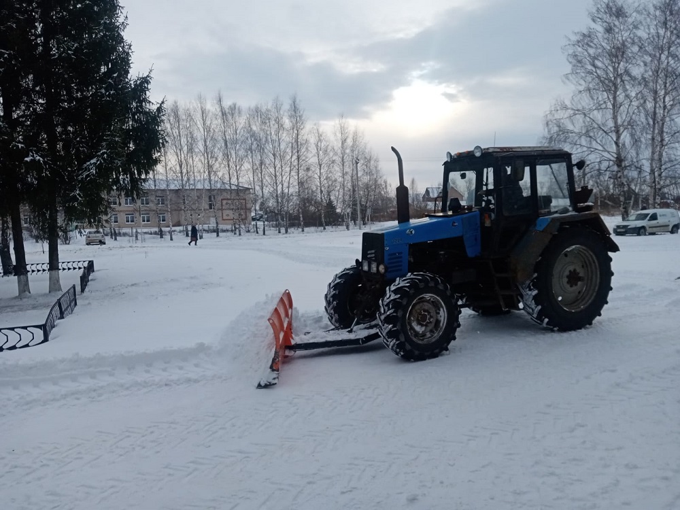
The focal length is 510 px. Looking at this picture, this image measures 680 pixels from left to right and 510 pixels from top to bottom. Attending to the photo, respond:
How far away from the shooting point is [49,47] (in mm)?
13594

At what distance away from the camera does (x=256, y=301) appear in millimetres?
10828

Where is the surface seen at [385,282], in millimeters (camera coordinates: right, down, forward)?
(608, 365, 6699)

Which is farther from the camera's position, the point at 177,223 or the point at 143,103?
the point at 177,223

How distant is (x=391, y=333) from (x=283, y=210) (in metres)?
48.8

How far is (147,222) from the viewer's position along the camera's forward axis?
6906 centimetres

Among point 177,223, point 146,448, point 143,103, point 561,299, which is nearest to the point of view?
point 146,448

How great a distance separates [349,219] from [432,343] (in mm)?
52717

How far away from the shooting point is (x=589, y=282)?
7461 mm

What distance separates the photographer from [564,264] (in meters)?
7.31

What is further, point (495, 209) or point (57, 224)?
point (57, 224)

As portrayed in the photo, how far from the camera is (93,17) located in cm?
1409

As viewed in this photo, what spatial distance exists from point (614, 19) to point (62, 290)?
3023 centimetres

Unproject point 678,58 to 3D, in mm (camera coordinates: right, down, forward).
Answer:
(18213, -10598, 27219)

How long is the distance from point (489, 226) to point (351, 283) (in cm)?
207

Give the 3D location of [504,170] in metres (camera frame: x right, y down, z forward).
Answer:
(2.27, -1.17, 6.99)

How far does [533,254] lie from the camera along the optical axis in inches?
272

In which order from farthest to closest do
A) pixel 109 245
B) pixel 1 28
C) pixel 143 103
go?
pixel 109 245
pixel 143 103
pixel 1 28

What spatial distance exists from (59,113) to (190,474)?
1279cm

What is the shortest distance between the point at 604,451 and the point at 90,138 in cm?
1405

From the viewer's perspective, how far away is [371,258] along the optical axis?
6754mm

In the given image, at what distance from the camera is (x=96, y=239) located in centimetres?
4591
